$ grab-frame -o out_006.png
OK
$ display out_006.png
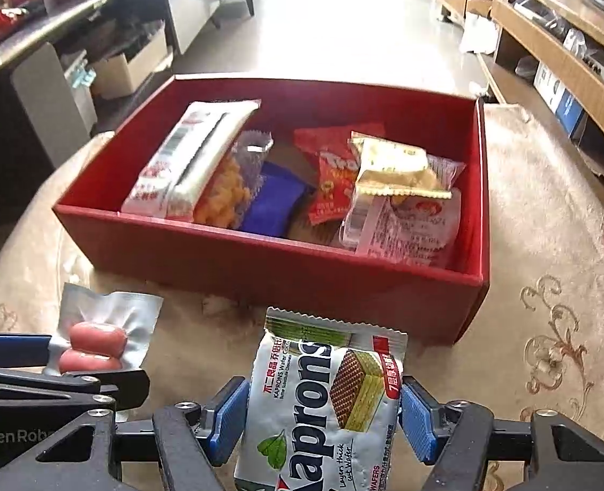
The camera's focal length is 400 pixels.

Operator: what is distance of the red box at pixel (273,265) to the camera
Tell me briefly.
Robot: Somewhere near 0.209 metres.
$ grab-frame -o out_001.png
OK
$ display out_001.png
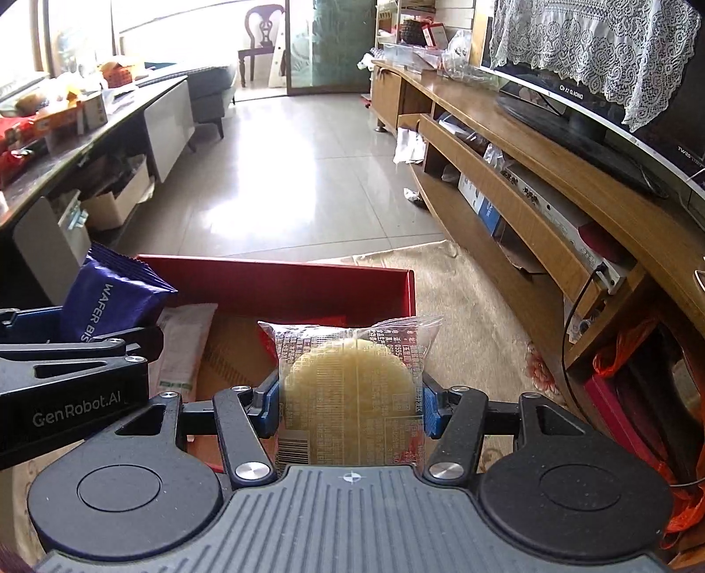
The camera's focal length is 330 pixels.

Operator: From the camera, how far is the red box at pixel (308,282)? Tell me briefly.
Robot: Roughly 0.285 metres.
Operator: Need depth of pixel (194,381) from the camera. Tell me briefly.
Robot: Somewhere near 0.253 metres.
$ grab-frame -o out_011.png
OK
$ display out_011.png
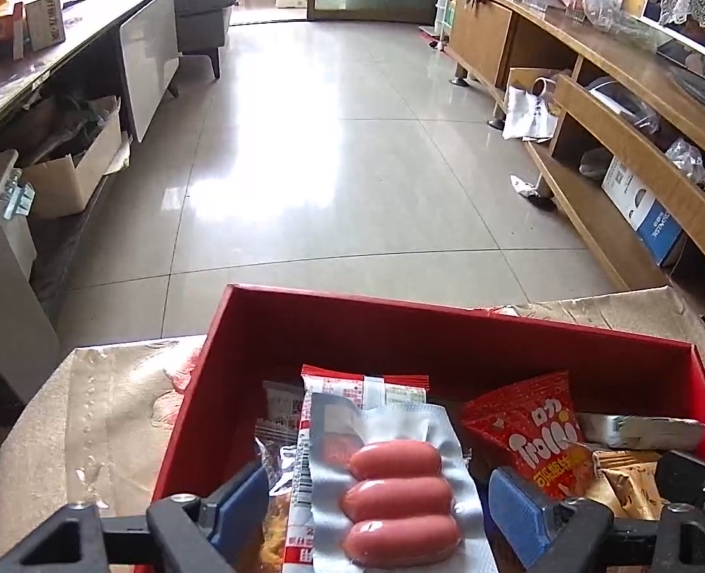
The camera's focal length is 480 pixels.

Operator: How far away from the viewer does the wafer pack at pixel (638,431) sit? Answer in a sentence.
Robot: The camera is 0.196 metres from the wafer pack at pixel (638,431).
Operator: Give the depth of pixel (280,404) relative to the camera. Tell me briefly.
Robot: Roughly 0.251 metres.
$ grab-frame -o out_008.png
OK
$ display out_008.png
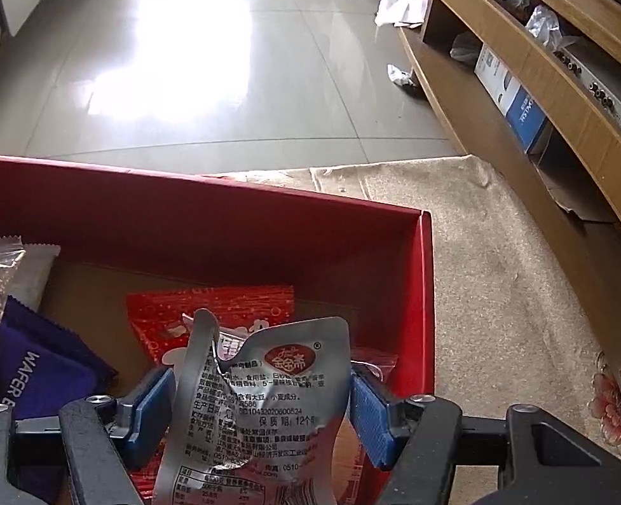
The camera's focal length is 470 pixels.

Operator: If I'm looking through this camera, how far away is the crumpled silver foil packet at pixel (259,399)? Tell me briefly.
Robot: About 0.122 metres from the camera.
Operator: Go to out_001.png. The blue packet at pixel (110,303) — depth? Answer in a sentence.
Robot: That's 0.136 metres.
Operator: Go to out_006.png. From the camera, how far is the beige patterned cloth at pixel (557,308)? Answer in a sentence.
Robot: I'd estimate 0.229 metres.
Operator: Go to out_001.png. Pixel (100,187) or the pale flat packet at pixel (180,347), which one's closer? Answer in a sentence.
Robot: Pretty sure it's the pale flat packet at pixel (180,347).
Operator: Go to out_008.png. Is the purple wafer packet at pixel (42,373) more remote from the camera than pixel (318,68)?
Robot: Nope
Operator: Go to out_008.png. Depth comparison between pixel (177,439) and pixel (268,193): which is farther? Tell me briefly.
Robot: Farther: pixel (268,193)
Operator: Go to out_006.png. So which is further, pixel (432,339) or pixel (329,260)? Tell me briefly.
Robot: Looks like pixel (432,339).
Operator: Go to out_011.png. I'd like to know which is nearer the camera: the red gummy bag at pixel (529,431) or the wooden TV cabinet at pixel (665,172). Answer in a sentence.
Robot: That would be the red gummy bag.
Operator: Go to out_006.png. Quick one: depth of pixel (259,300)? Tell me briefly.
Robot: 0.246 metres or so.
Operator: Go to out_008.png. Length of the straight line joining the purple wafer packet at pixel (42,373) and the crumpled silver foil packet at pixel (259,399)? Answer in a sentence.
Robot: They're about 0.122 metres apart.
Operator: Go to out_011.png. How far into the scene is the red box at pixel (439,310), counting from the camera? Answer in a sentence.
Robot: It's roughly 0.240 metres from the lens.
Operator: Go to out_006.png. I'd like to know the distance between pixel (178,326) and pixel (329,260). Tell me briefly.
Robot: ~0.121 metres
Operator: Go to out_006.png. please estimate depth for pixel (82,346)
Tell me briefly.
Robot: 0.180 metres.
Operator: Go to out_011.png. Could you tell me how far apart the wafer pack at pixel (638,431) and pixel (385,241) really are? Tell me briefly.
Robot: Best guess: 0.658 metres.
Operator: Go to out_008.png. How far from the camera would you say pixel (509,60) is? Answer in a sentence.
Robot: It's 0.505 metres away.
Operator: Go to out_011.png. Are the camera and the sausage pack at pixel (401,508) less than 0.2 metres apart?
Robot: Yep
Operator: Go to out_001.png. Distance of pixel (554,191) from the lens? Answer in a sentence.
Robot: It's 0.459 metres away.
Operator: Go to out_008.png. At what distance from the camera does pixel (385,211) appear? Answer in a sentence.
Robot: The camera is 0.202 metres from pixel (385,211).
